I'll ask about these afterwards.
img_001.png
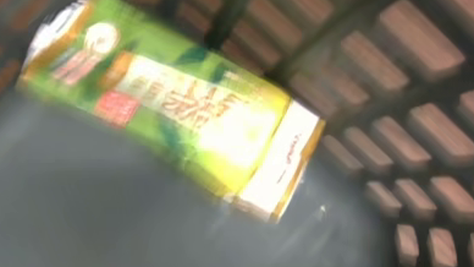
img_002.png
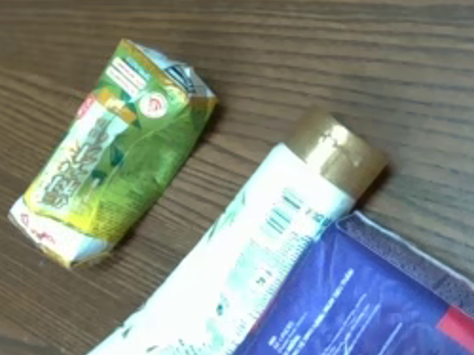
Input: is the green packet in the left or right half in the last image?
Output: left
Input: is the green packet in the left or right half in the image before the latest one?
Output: left
